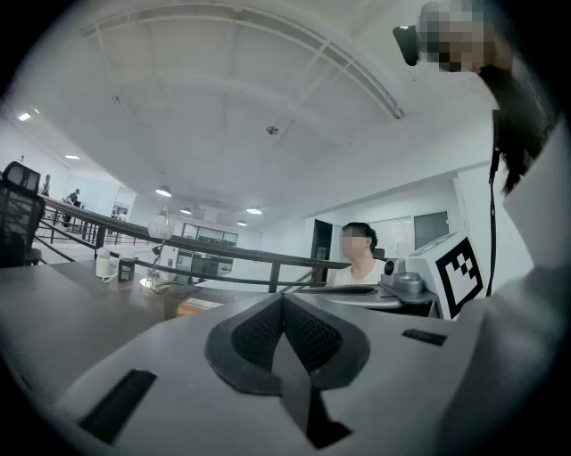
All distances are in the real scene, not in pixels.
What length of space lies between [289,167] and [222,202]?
3.557m

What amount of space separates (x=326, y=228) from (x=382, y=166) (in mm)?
2922

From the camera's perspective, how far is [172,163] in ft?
10.898

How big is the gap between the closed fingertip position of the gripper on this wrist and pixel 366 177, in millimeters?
2903

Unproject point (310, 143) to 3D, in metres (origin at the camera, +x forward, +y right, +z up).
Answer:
(2.887, 0.611, 2.036)

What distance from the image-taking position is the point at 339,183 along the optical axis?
114.45 inches

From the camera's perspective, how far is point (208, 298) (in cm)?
53.5

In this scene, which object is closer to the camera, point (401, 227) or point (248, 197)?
point (401, 227)

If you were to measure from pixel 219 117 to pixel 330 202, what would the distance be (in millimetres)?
3237

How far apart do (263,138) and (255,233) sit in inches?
179.41

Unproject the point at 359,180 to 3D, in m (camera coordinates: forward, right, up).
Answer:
(2.439, 1.509, 0.978)

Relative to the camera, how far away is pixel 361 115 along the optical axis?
193.9 centimetres

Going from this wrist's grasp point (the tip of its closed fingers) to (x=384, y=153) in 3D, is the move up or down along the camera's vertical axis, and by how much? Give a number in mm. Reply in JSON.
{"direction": "up", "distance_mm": 1429}

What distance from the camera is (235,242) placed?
6.307m

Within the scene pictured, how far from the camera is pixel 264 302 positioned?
0.088 meters

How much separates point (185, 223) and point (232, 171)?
13.184ft

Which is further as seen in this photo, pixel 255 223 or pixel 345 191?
pixel 255 223

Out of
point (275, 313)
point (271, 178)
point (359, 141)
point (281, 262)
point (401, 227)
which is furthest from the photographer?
point (271, 178)

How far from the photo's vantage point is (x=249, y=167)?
3800mm

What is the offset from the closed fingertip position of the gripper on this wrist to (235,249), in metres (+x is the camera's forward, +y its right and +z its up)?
(0.761, -0.341, -0.091)

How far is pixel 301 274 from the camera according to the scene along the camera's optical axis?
2.762 metres

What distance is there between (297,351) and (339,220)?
16.059 feet

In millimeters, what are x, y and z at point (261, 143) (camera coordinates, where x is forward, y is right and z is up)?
(2985, -583, 2103)

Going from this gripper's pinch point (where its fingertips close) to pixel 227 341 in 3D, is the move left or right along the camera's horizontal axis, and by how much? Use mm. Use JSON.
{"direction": "left", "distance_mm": 33}

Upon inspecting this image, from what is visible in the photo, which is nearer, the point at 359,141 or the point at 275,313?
the point at 275,313

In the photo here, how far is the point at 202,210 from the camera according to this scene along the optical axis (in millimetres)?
5748

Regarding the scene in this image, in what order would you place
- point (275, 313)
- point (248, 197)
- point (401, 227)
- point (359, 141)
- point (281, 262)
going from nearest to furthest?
point (275, 313)
point (281, 262)
point (359, 141)
point (401, 227)
point (248, 197)
